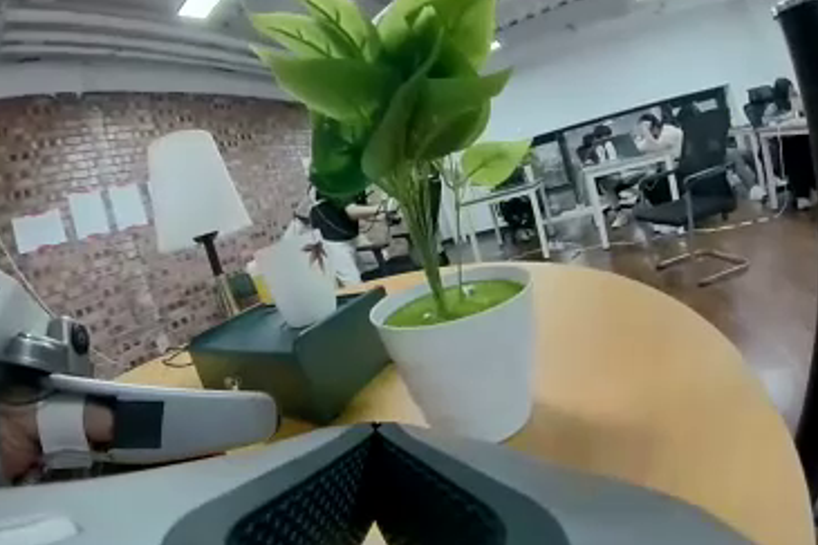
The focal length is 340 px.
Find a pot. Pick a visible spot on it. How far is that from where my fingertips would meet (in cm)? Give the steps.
Where the fingertips would meet: at (352, 416), depth ~ 10.7 cm
Pot: at (458, 350), depth ~ 18.1 cm
Forward = object depth - fingertip depth = 18.1 - 10.7 = 7.4 cm
Right of the fingertips ~ 5.3 cm
Down from the fingertips ~ -0.1 cm
Total distance = sqrt(forward**2 + right**2 + down**2) = sqrt(7.4**2 + 5.3**2 + (-0.1)**2) = 9.1 cm
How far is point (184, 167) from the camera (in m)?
0.45
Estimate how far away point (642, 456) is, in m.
0.15
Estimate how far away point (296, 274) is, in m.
0.32
